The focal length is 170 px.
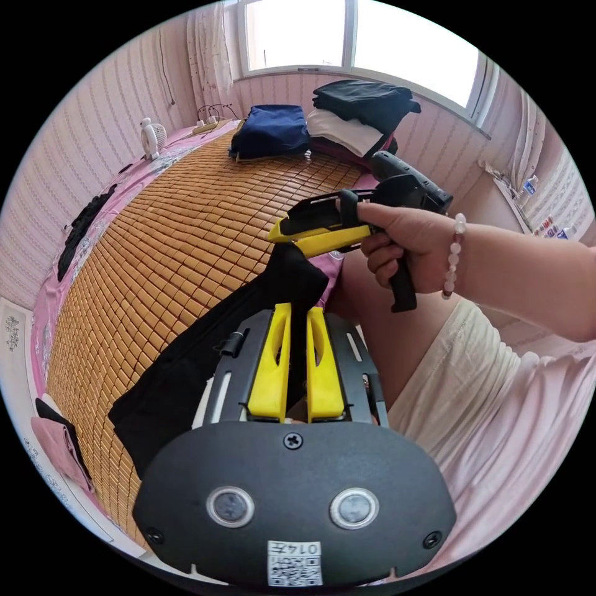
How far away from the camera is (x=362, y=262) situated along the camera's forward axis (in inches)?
15.48

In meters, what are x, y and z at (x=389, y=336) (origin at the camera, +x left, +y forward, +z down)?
(-0.164, 0.291, 0.058)

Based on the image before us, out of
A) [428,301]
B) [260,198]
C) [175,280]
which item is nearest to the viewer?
[428,301]

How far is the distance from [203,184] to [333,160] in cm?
58.2

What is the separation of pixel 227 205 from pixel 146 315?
427mm

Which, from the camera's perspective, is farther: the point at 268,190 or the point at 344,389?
the point at 268,190

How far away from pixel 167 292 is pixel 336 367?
50.1cm

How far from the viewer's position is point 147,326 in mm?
360

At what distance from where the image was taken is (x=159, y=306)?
0.382 m

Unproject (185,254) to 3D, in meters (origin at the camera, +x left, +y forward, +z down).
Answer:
(0.337, 0.444, -0.148)

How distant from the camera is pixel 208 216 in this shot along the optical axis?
49.3cm

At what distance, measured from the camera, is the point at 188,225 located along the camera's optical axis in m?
0.490

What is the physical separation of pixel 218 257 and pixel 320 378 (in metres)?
0.456

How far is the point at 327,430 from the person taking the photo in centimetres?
4.8

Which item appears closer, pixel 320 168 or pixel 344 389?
pixel 344 389

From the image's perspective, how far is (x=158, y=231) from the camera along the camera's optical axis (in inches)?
19.38

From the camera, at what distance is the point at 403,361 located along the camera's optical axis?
25.2 cm

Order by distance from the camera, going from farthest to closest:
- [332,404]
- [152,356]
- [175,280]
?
[175,280] > [152,356] > [332,404]

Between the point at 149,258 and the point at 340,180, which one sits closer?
the point at 149,258

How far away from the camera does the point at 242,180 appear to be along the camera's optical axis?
1.854 feet

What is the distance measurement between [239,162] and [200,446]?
0.921 m

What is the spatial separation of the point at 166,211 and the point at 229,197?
0.293 m

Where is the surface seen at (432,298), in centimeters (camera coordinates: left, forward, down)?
(-22.6, 24.7, -1.0)
